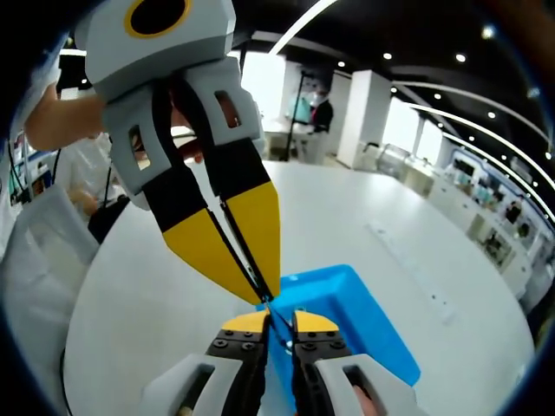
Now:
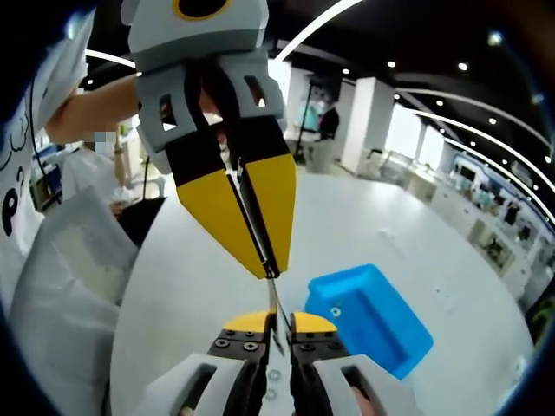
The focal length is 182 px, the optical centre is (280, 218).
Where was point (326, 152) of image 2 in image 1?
[320, 144]
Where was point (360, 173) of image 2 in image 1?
[355, 167]
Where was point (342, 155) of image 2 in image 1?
[338, 149]
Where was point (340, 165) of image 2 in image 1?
[335, 159]
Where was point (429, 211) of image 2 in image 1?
[427, 206]
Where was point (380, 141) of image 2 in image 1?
[376, 135]
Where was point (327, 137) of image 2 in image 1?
[321, 129]
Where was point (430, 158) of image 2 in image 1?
[428, 152]
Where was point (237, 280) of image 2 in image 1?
[184, 280]
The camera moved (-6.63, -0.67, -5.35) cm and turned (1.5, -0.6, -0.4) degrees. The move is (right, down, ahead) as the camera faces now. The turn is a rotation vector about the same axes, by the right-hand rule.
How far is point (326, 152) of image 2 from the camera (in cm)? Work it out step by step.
Match in image 1: (320, 144)
Lens distortion: too large to triangulate
Estimated depth ≈ 210.6 cm
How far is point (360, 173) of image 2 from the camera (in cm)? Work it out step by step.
Match in image 1: (355, 167)
Lens distortion: too large to triangulate
Estimated depth ≈ 306.3 cm
